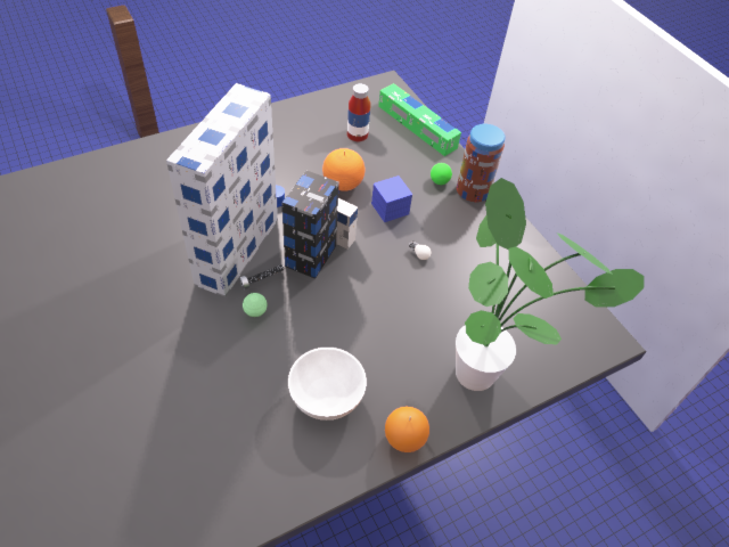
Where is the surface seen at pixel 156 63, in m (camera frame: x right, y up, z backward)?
(-0.792, 0.801, -2.540)

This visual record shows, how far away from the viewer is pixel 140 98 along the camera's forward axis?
2100 millimetres

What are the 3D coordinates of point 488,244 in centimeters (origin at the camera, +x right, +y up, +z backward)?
(18.7, 4.4, -101.0)

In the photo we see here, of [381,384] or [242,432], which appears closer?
[242,432]

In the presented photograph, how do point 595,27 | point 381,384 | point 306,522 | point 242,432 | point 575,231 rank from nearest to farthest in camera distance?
1. point 306,522
2. point 242,432
3. point 381,384
4. point 595,27
5. point 575,231

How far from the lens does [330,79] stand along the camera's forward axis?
100.25 inches

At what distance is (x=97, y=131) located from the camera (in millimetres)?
2279

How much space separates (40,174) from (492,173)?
0.867 meters

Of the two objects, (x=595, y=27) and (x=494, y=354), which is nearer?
(x=494, y=354)

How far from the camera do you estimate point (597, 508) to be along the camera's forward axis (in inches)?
61.88

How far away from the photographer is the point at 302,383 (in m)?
1.025

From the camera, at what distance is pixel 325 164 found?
1273mm

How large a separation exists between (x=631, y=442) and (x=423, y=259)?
0.872 metres

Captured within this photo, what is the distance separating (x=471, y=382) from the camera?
3.373 feet

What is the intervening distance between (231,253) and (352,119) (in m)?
0.435

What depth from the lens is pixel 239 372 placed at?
1.047 metres

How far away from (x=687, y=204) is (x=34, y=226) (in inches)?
49.82

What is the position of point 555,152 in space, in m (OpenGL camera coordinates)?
(0.478, 0.304, -1.669)

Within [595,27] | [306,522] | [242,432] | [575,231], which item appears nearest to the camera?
[306,522]

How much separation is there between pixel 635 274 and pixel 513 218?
219 millimetres

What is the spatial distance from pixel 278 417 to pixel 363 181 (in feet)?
1.748

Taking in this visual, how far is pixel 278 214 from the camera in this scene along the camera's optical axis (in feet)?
4.136
